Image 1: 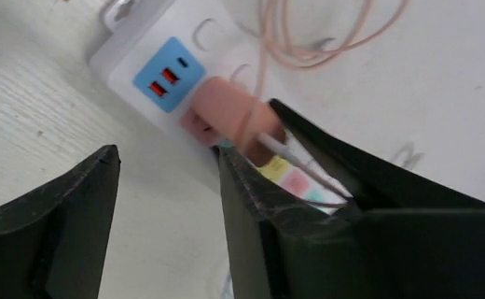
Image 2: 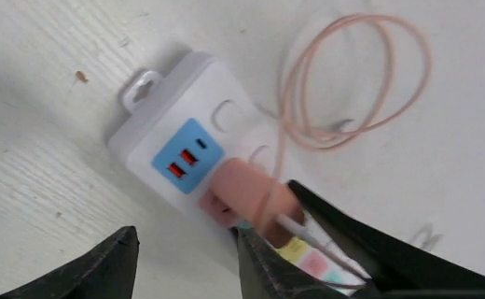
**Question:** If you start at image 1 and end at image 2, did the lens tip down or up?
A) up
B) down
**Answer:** A

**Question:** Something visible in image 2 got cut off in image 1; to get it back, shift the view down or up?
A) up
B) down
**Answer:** A

